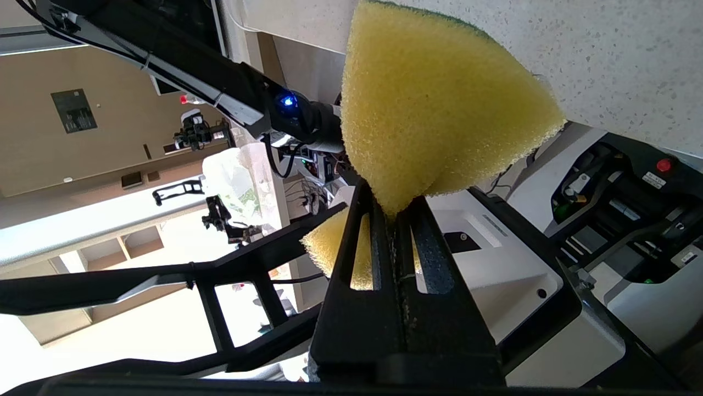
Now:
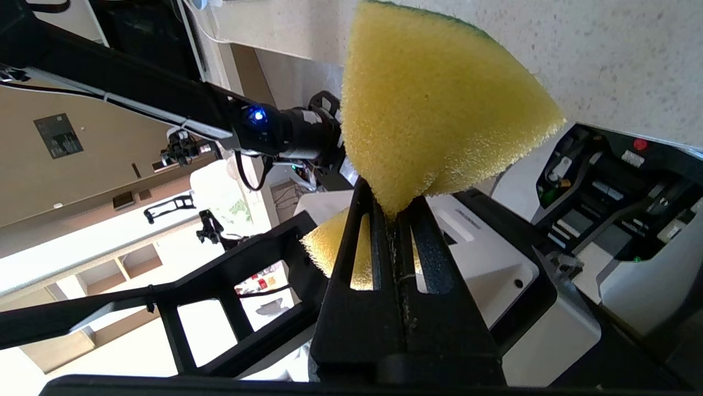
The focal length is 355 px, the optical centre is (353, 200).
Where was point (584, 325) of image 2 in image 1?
[608, 340]
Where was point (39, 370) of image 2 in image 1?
[35, 341]
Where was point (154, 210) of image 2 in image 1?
[163, 192]
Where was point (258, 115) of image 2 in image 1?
[288, 101]
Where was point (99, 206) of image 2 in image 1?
[107, 184]
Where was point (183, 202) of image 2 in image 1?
[192, 187]
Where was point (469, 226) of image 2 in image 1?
[497, 233]
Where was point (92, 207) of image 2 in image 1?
[101, 184]
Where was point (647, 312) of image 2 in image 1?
[654, 335]
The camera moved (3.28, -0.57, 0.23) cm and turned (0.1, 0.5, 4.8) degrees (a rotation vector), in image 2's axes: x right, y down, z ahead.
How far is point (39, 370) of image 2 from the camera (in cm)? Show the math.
In image 1: (35, 341)
Lens distortion: small
With the camera's turn undone = (35, 341) rotated by (-0.1, -0.5, -4.8) degrees = (42, 369)
Disparity in x = 42 - 39 = 3 px, too small to triangulate
Depth ~ 304.1 cm
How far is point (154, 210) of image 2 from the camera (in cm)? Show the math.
In image 1: (163, 192)
Lens distortion: small
With the camera's turn undone = (163, 192) rotated by (-0.1, -0.5, -4.8) degrees = (159, 209)
Disparity in x = 159 - 154 = 5 px, too small to triangulate
Depth ~ 238.2 cm
